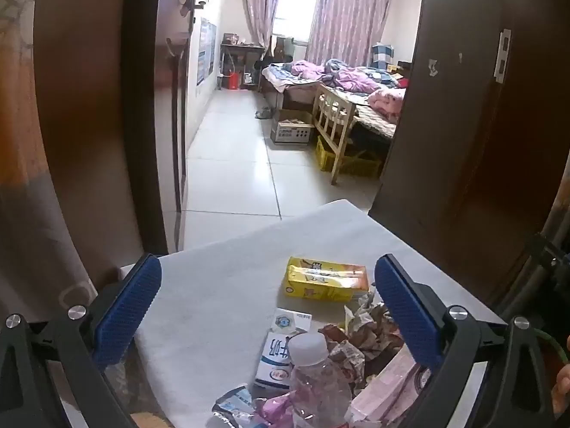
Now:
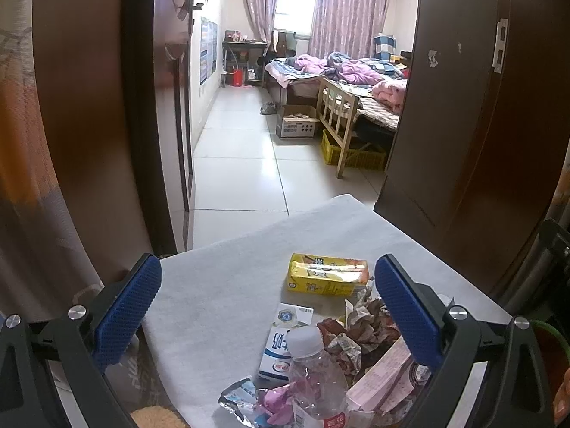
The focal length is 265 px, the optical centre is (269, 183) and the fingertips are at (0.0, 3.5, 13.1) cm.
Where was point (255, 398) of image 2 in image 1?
[252, 408]
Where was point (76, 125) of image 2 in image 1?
[70, 112]
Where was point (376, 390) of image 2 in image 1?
[382, 399]
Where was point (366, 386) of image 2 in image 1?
[372, 395]
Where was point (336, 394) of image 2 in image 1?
[340, 404]
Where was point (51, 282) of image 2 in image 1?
[35, 276]
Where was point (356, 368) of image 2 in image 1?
[360, 376]
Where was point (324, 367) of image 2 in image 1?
[326, 375]
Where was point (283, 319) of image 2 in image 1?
[280, 324]
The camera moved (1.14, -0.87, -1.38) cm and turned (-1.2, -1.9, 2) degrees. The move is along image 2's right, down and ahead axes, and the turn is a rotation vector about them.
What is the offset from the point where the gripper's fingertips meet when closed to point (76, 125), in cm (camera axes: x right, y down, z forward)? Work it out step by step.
Same point in image 1: (70, 112)
Lens distortion: too large to triangulate
Depth by eye ~ 24.1 cm
Right of the camera ~ -22.4 cm
Down from the camera ~ -6.7 cm
From the fingertips = (right, down, depth) - fingertips = (-22.4, -6.7, 24.1) - (0.0, 3.5, 13.1) = (-22.4, -10.2, 11.0) cm
If I closed now, would that point be between the fingertips? no
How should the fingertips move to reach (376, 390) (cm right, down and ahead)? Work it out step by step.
Same point in image 1: (382, 399)
Lens distortion: too large to triangulate
Depth by eye ~ 16.3 cm
Right of the camera ~ 9.3 cm
Down from the camera ~ 18.0 cm
From the fingertips = (right, down, depth) - fingertips = (9.3, 18.0, 16.3) - (0.0, 3.5, 13.1) = (9.3, 14.5, 3.2) cm
If I closed now, would that point be between the fingertips? no
